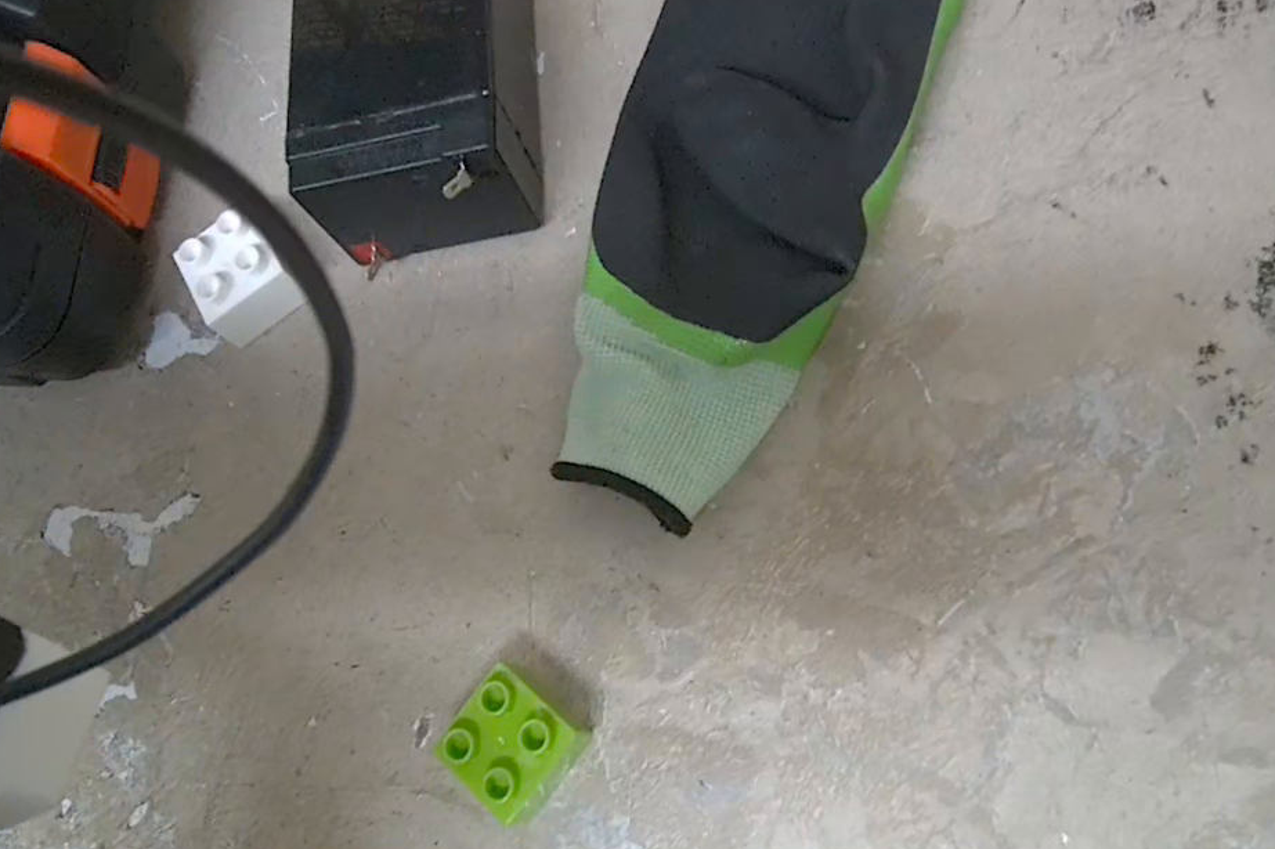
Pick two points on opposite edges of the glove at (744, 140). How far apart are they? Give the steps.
Actual span ≈ 9.5 cm
Endpoints: (628, 94), (890, 199)
Span in pixels = √((890 - 628)² + (199 - 94)²) = 282 px
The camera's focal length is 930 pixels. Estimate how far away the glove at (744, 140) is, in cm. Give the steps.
Depth = focal length × actual span / span in pixels = 930 × 9.5 / 282 = 31.3 cm
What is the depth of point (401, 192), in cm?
29.6
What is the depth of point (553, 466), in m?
0.291
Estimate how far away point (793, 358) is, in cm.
29.0
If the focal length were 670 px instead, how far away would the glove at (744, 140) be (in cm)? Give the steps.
Depth = focal length × actual span / span in pixels = 670 × 9.5 / 282 = 22.6 cm
